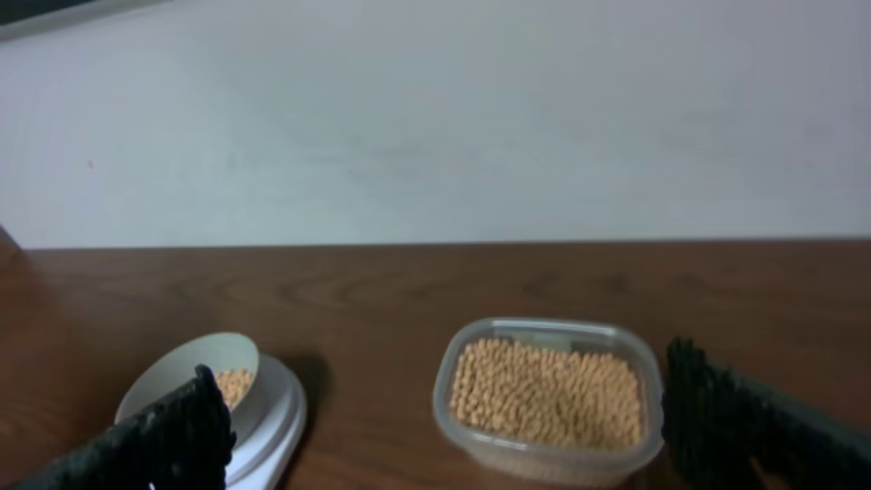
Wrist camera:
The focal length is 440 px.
Report the bowl at pixel (594, 468)'s offset above or below the gripper's aim line in the tool frame.
Nudge it 17.0 centimeters down.
Approach-axis distance from fingertips to the bowl at pixel (594, 468), please.
11.8 centimeters from the fingertips.
How much lateral travel brings the tool tip in line with the bowl at pixel (594, 468)?
Roughly 10.1 centimeters right for the bowl at pixel (594, 468).
